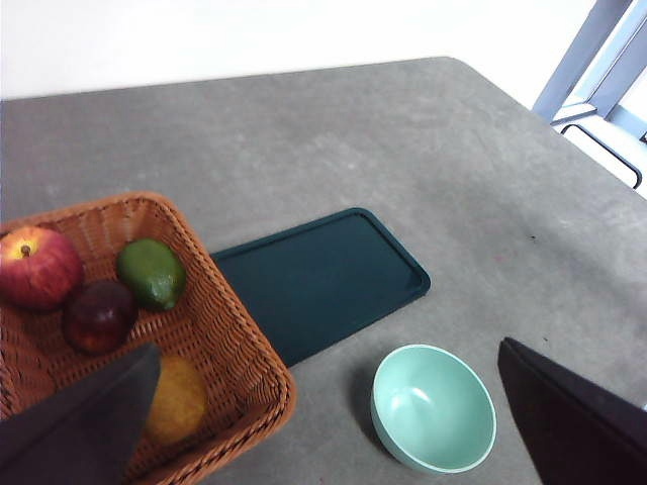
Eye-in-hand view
Suppose the green fruit at <149, 268> is dragged straight away from the red apple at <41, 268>. Which way does it move in the camera's view, right or left?
=> Right
If the image is turned a quarter turn clockwise, does the red apple end up higher or lower than the green fruit at <149, 268>?
=> Higher
Would cropping away the right half of this picture keep the part of the wicker basket at <209, 328> in view?
=> Yes
Sliding the camera sideways to centre the wicker basket at <209, 328>, which way should it move, left or right?
=> Left
